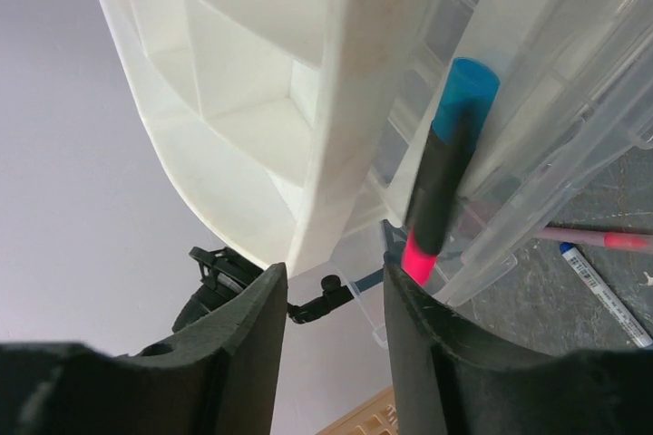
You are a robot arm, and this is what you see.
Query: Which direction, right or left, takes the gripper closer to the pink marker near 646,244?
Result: right
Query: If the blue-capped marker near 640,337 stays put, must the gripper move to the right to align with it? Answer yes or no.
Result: yes
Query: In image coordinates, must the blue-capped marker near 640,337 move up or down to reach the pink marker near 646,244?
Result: up
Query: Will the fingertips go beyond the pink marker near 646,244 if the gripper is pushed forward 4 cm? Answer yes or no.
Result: no
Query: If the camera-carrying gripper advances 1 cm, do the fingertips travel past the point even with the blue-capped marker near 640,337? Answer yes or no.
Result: no
